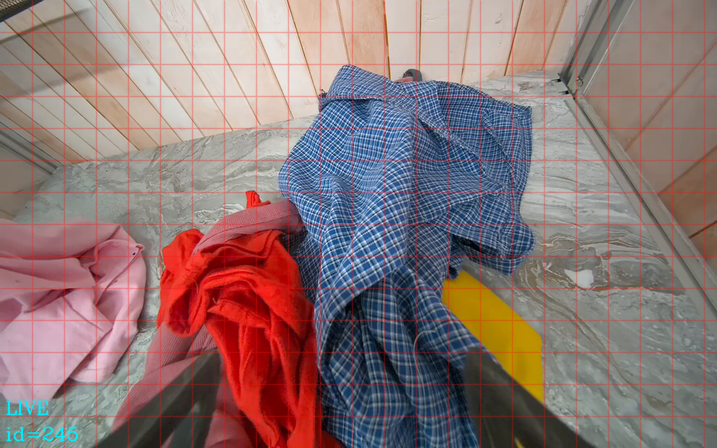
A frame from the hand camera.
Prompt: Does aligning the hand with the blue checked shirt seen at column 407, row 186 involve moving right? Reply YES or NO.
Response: YES

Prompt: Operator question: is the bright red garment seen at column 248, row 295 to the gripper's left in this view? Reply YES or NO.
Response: YES

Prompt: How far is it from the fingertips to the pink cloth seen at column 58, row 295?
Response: It's 16.7 inches.

